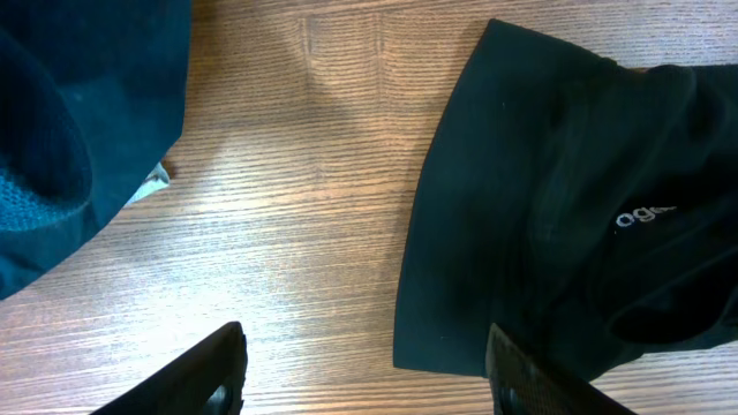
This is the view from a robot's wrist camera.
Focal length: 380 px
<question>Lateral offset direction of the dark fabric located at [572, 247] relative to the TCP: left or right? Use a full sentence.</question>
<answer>Compared with the jaws, the dark fabric located at [572, 247] is off to the right.</answer>
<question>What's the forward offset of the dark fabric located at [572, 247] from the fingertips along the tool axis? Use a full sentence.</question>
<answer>The dark fabric located at [572, 247] lies ahead of the gripper tips, along the gripper axis, by 0.106 m.</answer>
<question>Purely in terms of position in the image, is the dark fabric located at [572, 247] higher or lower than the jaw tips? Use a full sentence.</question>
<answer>The dark fabric located at [572, 247] is higher in the image.</answer>
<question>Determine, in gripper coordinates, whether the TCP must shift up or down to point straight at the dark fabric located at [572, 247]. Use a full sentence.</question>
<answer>To aim directly at the dark fabric located at [572, 247], the end effector must shift, in its own frame, down.</answer>
